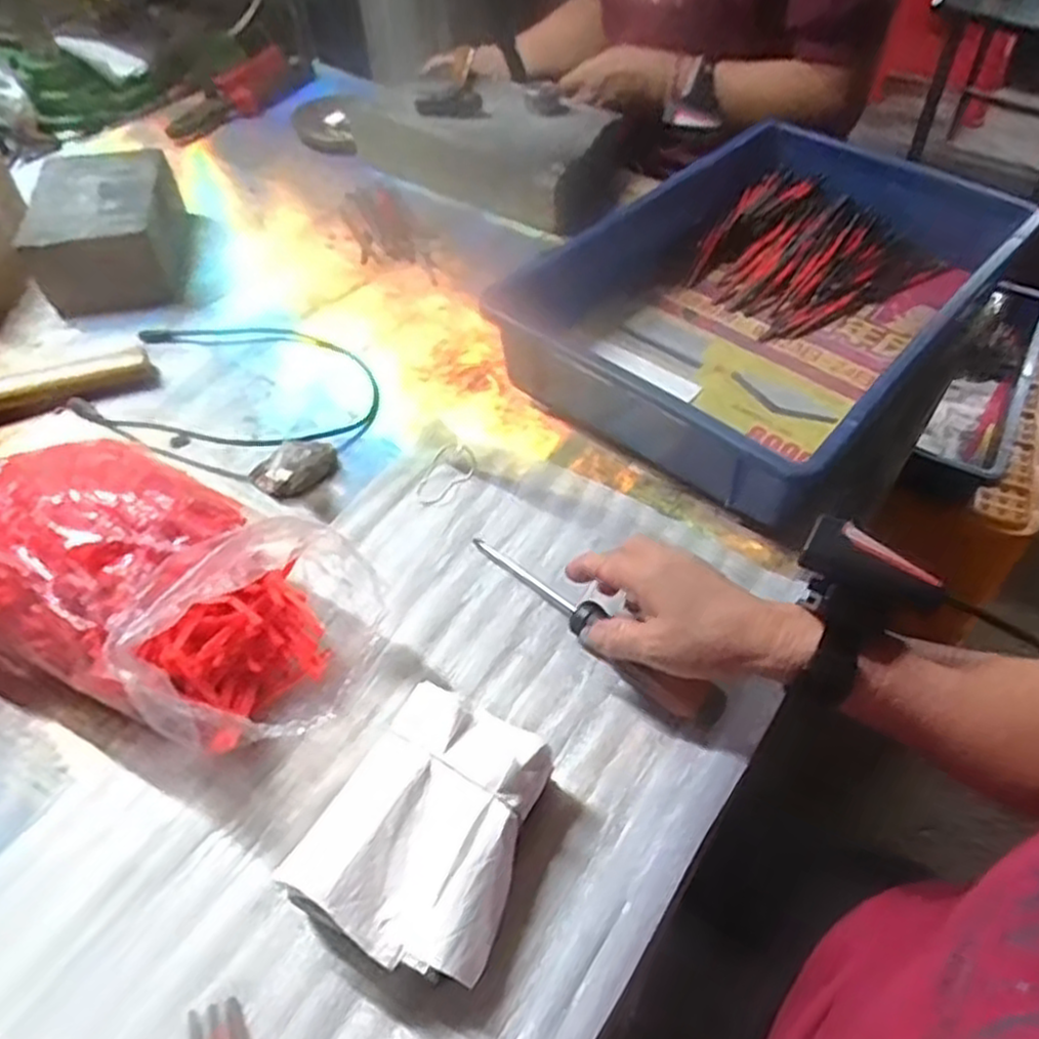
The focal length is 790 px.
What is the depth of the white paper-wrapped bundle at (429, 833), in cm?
39.7
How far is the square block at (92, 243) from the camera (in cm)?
70.8
